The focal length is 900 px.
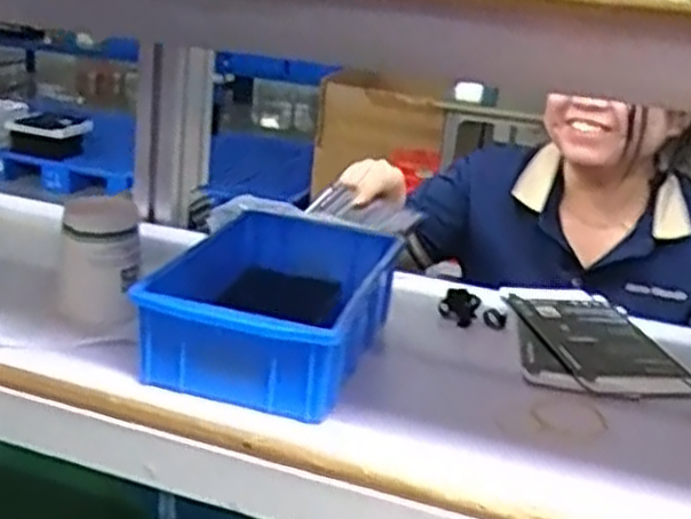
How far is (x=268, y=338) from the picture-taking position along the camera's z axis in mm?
502

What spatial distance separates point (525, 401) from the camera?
583 millimetres

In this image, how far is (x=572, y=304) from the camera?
724 millimetres

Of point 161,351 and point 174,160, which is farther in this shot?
point 174,160

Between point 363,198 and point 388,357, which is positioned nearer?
point 388,357

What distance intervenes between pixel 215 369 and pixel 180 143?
1.132 ft

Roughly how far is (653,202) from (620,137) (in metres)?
0.12

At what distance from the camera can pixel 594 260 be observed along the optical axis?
1174 millimetres

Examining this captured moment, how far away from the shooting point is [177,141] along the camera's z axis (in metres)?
0.82

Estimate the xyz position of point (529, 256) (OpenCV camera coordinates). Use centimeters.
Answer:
(24.3, -0.4, 120.5)

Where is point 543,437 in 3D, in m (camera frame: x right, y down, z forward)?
(0.118, 0.106, 0.548)

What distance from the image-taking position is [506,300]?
72.0 centimetres

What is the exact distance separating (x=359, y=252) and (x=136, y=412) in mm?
223

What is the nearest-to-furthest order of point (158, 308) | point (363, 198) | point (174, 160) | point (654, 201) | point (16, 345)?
point (158, 308)
point (16, 345)
point (174, 160)
point (363, 198)
point (654, 201)

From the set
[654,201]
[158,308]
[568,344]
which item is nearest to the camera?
[158,308]

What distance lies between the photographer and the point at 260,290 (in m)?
0.66

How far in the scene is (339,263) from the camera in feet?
2.23

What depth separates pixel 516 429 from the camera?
0.55 m

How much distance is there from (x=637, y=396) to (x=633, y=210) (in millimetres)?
616

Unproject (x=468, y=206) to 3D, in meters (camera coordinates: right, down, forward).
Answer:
(0.162, -0.070, 1.192)

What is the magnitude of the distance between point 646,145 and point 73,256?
2.400 ft

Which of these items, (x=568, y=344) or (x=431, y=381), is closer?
(x=431, y=381)

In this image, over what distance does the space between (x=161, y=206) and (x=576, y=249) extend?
580 mm
